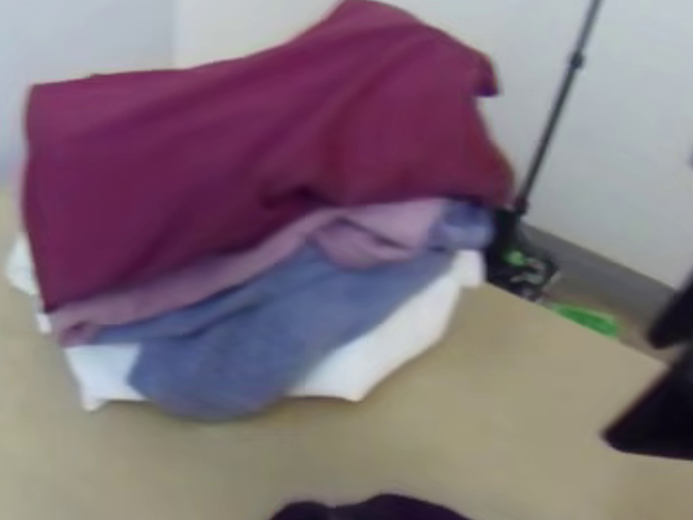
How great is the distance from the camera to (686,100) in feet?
5.12

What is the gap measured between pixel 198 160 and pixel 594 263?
186.8 centimetres

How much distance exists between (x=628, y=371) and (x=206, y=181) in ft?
1.25

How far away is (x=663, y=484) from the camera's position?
44.1 cm

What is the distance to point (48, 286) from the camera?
0.36m

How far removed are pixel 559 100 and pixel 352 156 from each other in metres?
0.90

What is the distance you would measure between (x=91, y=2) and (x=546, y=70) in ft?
4.23

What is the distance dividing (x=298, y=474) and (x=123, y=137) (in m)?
0.24

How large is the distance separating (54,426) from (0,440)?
39 millimetres

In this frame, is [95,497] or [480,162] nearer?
[95,497]

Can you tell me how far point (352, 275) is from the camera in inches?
16.88

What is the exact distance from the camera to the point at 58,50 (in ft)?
2.27

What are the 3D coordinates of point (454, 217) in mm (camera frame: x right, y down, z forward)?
(70, -28, 429)

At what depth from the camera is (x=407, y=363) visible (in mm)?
495

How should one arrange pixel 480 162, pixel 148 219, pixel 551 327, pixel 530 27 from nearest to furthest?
1. pixel 148 219
2. pixel 480 162
3. pixel 551 327
4. pixel 530 27

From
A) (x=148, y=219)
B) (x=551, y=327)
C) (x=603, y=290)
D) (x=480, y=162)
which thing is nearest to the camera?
(x=148, y=219)

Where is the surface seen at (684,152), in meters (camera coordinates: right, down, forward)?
(0.927, -0.325, 1.654)

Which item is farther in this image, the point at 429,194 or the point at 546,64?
the point at 546,64

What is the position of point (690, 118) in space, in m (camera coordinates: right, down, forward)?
(0.913, -0.409, 1.584)

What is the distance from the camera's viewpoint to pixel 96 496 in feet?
1.22

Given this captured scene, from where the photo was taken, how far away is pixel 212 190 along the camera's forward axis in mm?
366

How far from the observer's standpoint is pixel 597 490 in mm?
429

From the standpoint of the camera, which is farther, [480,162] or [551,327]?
[551,327]
